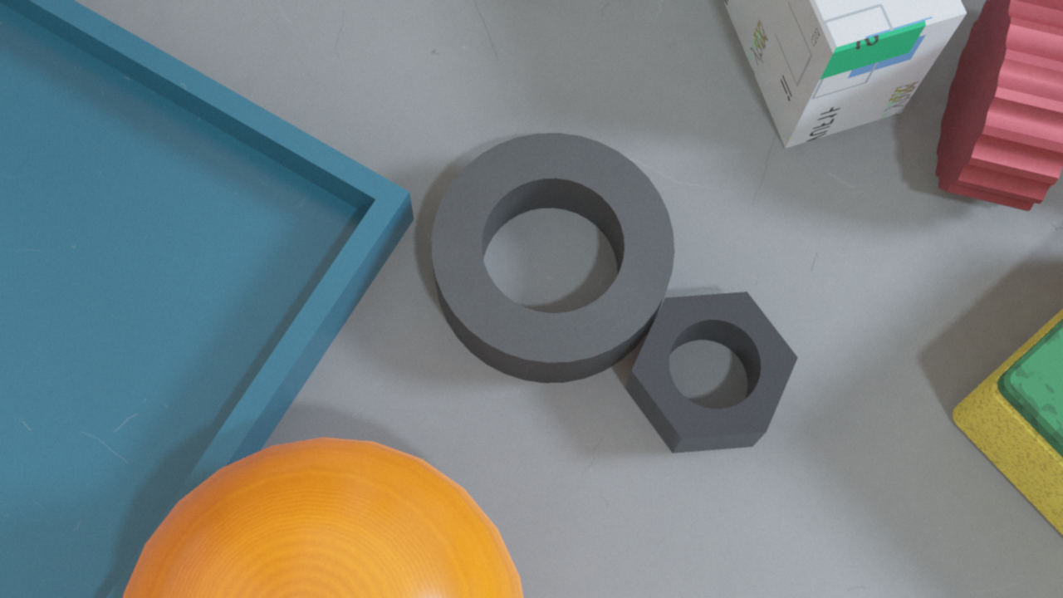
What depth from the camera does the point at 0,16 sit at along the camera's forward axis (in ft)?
1.118

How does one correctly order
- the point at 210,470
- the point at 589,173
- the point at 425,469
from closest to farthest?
the point at 425,469, the point at 210,470, the point at 589,173

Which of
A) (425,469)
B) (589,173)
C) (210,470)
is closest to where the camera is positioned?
(425,469)

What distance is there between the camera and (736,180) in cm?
33.6

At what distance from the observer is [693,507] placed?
0.312 m

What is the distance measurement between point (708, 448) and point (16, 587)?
155 mm

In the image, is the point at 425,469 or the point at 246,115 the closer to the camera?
the point at 425,469

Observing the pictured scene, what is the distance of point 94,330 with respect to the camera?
12.51 inches

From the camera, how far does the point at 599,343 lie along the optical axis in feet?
0.995

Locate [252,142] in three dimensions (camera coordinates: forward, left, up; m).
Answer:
(0.328, 0.066, 0.037)

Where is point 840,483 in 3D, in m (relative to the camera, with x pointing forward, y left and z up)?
(0.315, -0.070, -0.042)

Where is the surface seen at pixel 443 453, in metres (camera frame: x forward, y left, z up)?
(0.314, 0.020, -0.035)

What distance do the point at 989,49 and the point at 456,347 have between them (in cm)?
13.8

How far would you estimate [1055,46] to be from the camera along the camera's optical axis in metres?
0.297

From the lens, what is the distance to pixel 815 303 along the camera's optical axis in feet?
1.074

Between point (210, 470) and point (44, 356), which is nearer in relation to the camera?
point (210, 470)

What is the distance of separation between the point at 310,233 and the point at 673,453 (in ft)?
0.325

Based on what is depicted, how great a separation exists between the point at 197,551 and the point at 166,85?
0.129 m

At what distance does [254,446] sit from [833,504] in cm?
13.1

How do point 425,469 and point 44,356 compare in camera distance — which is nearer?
point 425,469

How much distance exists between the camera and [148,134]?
0.332 m

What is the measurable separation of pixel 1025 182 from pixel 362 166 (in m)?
0.148

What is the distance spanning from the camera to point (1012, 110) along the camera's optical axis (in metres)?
0.297
